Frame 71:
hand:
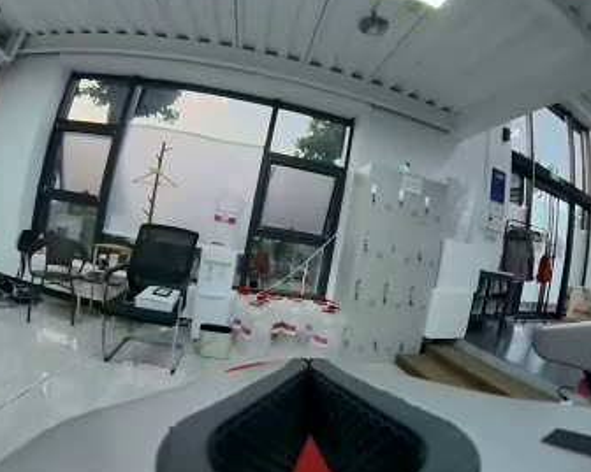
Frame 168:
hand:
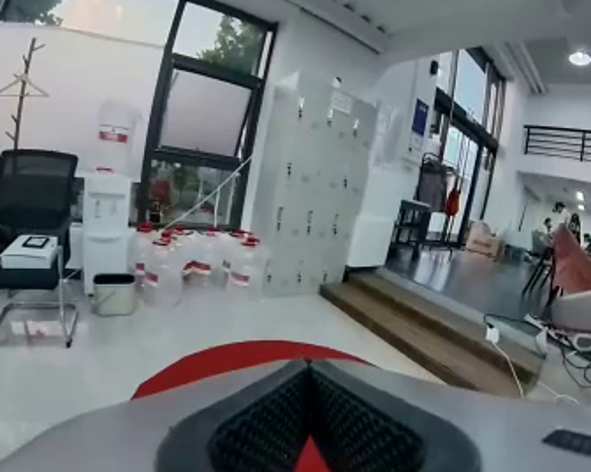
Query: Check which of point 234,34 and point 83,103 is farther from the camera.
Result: Point 234,34
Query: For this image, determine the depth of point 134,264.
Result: About 1.68 metres
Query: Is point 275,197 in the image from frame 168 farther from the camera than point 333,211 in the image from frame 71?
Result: Nope
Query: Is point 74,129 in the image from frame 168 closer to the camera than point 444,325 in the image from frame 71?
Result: Yep
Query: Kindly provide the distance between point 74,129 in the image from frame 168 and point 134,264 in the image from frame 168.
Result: About 1.21 metres
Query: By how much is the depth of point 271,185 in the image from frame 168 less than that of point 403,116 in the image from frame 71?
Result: 0.74 metres
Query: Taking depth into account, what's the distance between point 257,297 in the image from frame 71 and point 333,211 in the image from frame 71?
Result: About 1.34 metres
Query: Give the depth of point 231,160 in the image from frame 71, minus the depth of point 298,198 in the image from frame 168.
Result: 0.69 metres
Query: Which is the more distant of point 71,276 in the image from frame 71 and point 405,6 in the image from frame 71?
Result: Point 71,276 in the image from frame 71
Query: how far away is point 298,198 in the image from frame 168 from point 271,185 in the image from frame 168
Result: About 0.23 metres
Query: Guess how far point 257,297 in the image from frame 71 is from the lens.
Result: About 2.13 metres
